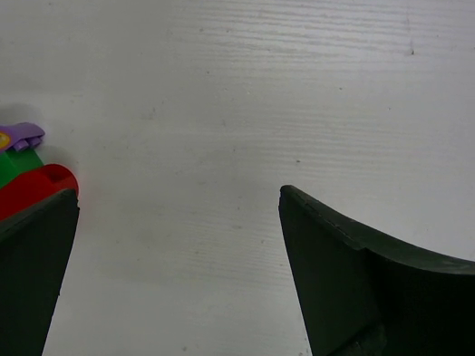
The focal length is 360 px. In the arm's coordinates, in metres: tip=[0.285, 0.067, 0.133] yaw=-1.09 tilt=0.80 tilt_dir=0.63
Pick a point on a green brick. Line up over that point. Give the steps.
Green brick: pixel (12, 163)
Where the gripper would land: (208, 162)
Offset right in the image: about -0.132 m
Offset up in the image: about 0.002 m
Image right, in the arm's axes = (cos(yaw), sin(yaw)) = (cos(-1.09), sin(-1.09)) = (0.462, -0.887)
Image up, in the arm's axes = (-sin(yaw), cos(yaw)) = (0.887, 0.462)
Move = offset right * image right + offset up * image up = -0.132 * (0.462, -0.887) + 0.002 * (0.887, 0.462) = (-0.059, 0.118) m
New position = tip + move = (0.285, 0.067) + (-0.059, 0.118) = (0.226, 0.185) m
Length of the move = sqrt((-0.059)^2 + 0.118^2) = 0.132 m
Lined up to begin with (within 0.02 m)? 0.132 >= 0.02, so no
